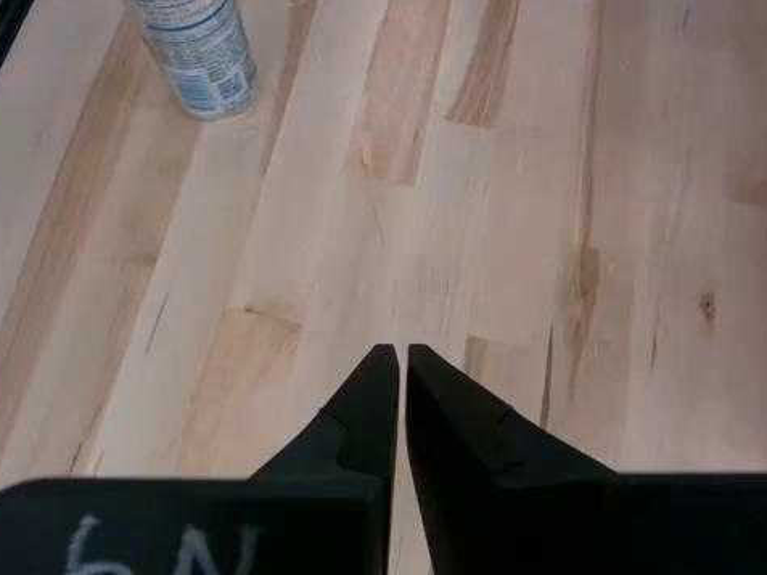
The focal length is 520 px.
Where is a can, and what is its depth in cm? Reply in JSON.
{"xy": [195, 37], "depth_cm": 25.5}
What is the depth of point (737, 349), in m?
0.278
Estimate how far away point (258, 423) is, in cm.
26.9
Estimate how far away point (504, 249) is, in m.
0.295
